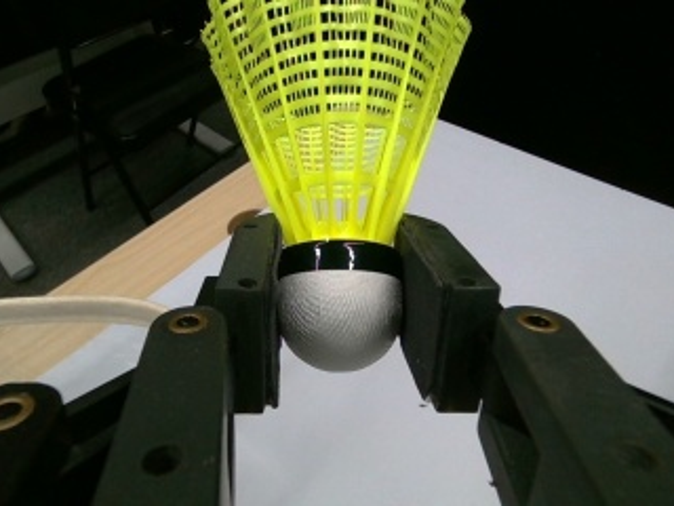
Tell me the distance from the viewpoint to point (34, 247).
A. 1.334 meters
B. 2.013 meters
A
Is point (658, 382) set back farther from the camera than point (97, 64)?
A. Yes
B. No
B
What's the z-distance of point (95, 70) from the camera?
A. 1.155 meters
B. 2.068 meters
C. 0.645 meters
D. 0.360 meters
A
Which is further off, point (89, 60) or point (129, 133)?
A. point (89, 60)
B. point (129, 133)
A
